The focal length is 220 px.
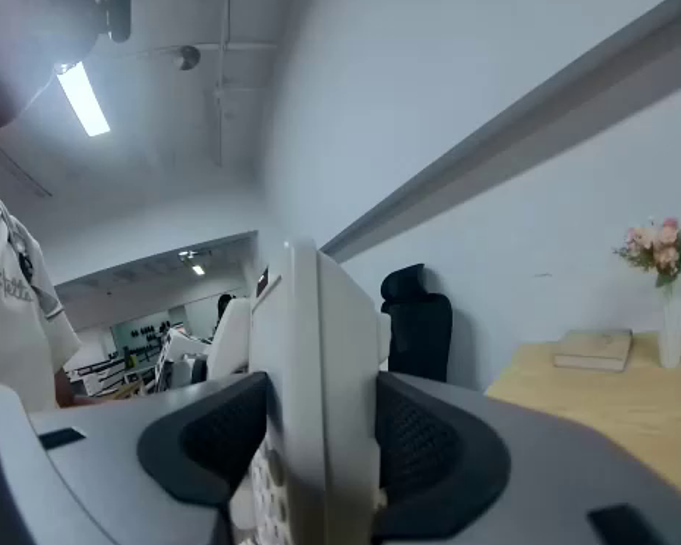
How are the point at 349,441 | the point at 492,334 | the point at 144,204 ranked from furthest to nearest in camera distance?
the point at 144,204 > the point at 492,334 > the point at 349,441

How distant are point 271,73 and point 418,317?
2385mm

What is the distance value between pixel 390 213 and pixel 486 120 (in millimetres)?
721

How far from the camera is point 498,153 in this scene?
64.1 centimetres

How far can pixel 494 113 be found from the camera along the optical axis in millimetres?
481

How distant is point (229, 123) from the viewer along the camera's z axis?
2.008 metres

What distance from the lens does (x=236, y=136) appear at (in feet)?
7.423

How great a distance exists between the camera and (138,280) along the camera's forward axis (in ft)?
14.152

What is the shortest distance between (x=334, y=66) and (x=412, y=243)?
1.071 m

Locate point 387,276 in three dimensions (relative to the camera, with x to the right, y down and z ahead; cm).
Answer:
(27.2, 2.2, 127.5)

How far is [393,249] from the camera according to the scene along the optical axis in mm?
1264

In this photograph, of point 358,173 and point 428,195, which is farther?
point 358,173

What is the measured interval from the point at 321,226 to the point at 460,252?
3.267ft

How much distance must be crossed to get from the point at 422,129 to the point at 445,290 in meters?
0.715

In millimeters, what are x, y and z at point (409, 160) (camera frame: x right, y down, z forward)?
(275, -439, 803)

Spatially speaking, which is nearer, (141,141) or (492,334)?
(492,334)

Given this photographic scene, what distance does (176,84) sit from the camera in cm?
131.6

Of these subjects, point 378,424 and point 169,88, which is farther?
point 169,88

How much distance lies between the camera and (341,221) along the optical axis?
1.355 metres

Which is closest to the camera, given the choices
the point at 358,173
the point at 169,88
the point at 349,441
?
the point at 349,441

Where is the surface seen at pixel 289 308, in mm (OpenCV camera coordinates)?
(-20, 14, 84)

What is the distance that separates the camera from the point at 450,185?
85.0 cm

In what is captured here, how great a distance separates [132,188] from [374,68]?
323.3 cm
